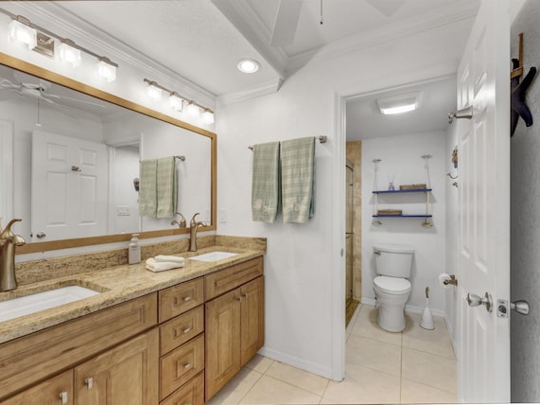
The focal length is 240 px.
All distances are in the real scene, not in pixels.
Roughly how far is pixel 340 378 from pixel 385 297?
97cm

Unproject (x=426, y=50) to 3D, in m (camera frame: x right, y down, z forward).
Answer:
(0.88, -0.85, 1.33)

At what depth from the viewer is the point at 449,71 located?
1.27 metres

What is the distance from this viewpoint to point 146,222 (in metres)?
1.55

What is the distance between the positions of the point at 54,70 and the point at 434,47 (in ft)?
6.36

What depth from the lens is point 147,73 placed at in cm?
152

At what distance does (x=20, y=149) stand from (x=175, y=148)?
2.65 feet

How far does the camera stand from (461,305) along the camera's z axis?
1105 mm

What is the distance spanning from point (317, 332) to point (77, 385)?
51.3 inches

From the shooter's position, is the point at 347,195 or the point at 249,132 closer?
the point at 249,132

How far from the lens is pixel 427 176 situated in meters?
2.62

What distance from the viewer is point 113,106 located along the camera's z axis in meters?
1.36

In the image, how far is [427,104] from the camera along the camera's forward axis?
6.45 feet

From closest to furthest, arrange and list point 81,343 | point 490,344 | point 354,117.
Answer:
point 490,344 < point 81,343 < point 354,117

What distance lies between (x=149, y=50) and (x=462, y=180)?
1.57 metres

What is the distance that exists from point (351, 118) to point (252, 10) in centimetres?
141

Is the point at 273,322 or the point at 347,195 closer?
the point at 273,322

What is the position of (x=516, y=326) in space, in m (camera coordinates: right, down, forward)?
(0.83, 0.42, 0.79)

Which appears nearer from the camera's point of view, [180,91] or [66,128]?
[66,128]

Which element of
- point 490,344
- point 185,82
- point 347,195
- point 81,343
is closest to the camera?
point 490,344

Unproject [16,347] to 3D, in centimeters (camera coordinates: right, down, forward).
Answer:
(-72, 41, 69)

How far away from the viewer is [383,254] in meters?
2.64

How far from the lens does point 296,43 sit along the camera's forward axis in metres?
1.55
